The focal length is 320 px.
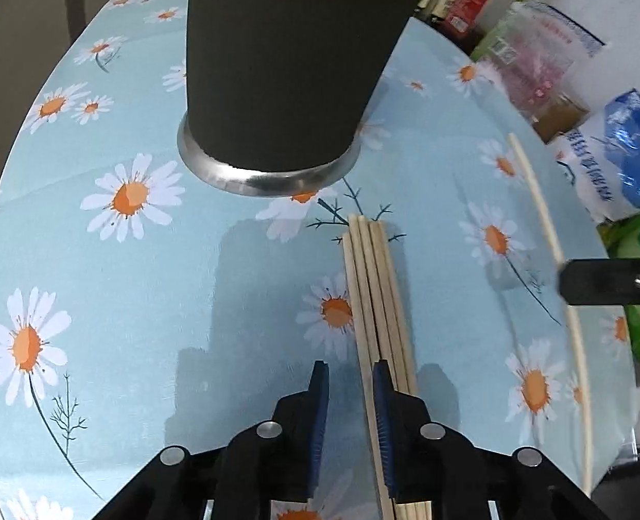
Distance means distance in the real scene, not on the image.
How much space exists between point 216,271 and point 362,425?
0.317 feet

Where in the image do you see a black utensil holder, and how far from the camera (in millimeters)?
(280, 50), 103 millimeters

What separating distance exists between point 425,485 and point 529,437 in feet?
0.441

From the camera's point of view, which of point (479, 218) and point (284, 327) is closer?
point (284, 327)

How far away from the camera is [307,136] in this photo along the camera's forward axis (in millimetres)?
151

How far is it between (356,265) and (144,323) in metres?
0.107

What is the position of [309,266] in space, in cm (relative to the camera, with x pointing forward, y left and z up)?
(15.7, 0.5, -0.3)

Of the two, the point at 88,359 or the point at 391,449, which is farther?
the point at 88,359

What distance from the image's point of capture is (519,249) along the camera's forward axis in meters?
0.200

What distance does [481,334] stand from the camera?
0.160 metres

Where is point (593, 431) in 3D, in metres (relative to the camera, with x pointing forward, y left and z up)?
(0.144, -0.202, -0.123)

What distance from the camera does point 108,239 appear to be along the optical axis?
139mm

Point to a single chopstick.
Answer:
(542, 214)

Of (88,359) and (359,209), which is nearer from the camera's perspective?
(88,359)

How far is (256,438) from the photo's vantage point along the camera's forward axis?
0.236 feet

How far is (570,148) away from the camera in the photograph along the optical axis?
0.213 metres

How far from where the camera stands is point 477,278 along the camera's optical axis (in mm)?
178

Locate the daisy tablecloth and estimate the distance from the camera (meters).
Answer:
(94, 266), 0.131 meters

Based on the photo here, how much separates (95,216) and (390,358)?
173 millimetres

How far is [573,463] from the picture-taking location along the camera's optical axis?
0.130m
